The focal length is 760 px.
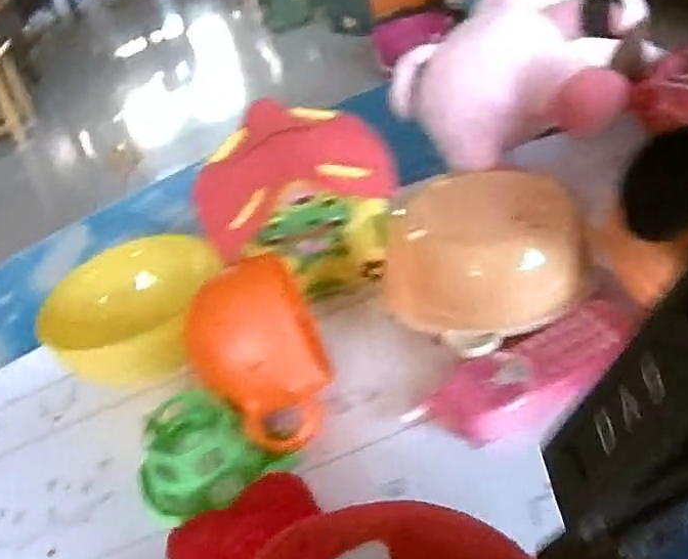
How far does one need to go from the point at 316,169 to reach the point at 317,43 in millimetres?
2246

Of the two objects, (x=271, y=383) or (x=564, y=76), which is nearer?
(x=271, y=383)

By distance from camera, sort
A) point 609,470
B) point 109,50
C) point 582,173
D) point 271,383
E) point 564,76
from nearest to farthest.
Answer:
point 609,470
point 271,383
point 564,76
point 582,173
point 109,50

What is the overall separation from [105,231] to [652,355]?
0.50 meters

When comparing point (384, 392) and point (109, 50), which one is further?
point (109, 50)

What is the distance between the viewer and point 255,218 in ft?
1.10

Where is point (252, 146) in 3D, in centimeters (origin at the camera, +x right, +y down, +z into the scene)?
(-4.3, -6.2, 35.1)

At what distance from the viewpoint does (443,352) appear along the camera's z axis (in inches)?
13.71

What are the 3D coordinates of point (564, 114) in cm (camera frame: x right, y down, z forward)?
(10.5, -8.4, 36.1)

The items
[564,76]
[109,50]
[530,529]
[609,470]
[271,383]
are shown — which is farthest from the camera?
[109,50]

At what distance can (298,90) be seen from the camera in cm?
216.3

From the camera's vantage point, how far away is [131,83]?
2.71 m

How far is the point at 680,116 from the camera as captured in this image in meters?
0.38

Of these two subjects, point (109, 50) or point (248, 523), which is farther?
point (109, 50)

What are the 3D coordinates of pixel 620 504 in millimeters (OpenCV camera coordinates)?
(47, 38, 122)

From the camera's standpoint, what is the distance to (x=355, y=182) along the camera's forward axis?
34.2 centimetres

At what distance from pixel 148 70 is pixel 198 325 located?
2.72 m

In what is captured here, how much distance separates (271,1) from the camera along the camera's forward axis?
8.556ft

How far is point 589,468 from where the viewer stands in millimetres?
121

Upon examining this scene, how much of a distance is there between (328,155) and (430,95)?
93 mm

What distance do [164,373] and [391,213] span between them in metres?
0.13

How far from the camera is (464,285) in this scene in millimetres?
325

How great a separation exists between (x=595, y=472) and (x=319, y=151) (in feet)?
0.80
